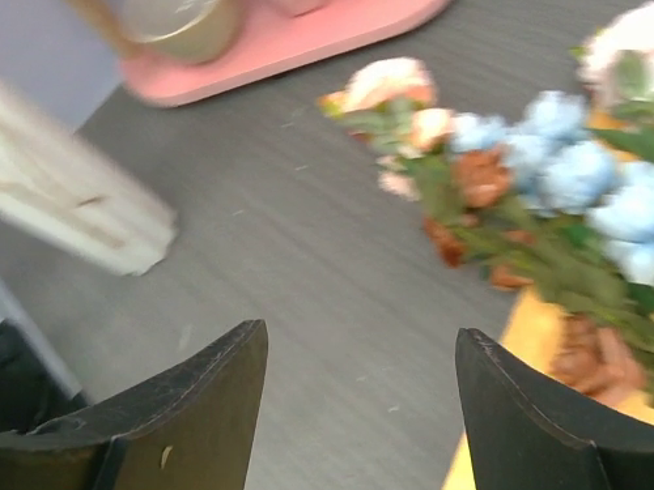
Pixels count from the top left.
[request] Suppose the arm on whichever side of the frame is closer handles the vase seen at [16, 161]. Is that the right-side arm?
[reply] no
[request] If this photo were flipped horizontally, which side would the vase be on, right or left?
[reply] right
